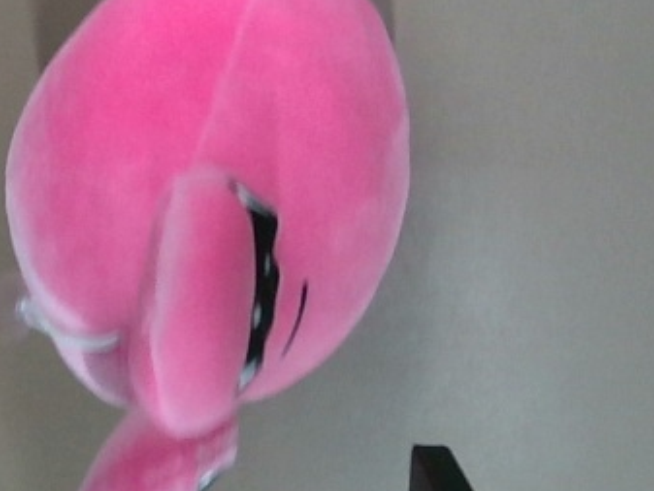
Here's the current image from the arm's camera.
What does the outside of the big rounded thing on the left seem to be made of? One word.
Fabric

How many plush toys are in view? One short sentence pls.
There is one plush toy in view.

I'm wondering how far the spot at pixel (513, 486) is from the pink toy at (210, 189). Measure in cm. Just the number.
29.8

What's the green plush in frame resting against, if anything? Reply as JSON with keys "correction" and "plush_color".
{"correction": "The plush isn't green, it's pink.", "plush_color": "pink"}

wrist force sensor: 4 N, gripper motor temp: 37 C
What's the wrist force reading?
4 N

